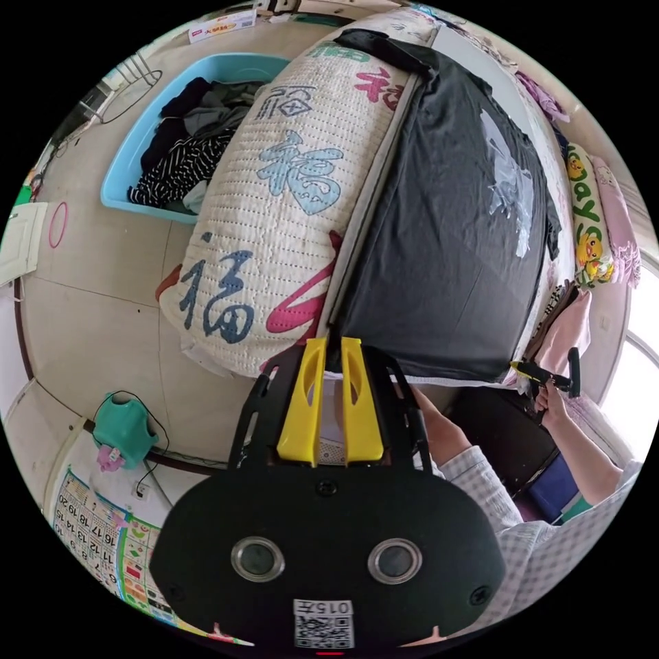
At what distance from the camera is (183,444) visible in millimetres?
753

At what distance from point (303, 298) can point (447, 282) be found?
17.5 centimetres

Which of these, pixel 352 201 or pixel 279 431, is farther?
pixel 352 201

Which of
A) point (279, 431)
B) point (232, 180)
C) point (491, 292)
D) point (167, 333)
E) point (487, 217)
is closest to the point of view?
point (279, 431)

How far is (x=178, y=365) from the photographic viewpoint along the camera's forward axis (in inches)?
24.92

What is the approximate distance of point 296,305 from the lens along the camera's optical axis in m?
0.17

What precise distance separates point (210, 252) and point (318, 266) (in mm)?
102

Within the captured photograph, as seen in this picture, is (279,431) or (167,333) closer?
(279,431)

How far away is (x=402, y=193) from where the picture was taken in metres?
0.15

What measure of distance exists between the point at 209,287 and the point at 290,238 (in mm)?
86

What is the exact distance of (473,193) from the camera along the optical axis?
175 millimetres

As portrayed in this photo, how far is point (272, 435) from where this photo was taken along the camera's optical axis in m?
0.06

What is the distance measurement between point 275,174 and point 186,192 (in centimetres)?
41.2

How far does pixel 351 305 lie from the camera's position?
0.18 metres

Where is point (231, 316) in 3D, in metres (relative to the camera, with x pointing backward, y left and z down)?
(-0.161, 0.092, -0.018)

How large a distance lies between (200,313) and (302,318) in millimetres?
102

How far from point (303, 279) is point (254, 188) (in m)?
0.10

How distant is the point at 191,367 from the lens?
654 mm

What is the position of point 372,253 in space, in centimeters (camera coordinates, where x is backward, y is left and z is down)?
(-16.9, -3.7, -7.8)

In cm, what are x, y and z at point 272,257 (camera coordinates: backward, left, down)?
(-15.4, 5.2, -6.8)

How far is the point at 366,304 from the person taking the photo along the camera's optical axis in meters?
0.19

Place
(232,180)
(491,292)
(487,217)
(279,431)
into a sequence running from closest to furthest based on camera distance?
(279,431) → (232,180) → (487,217) → (491,292)

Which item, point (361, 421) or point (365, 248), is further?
point (365, 248)
